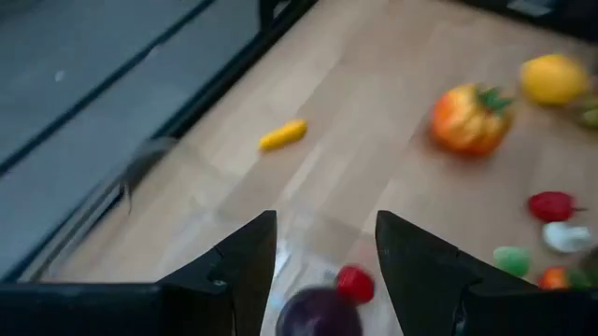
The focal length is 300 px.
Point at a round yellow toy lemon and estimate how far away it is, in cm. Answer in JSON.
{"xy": [555, 78], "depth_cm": 36.0}
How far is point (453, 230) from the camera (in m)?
0.304
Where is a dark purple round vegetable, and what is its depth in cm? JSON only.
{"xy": [319, 314], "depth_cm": 22.2}
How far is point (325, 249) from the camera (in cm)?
29.9
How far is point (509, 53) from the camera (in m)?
0.430
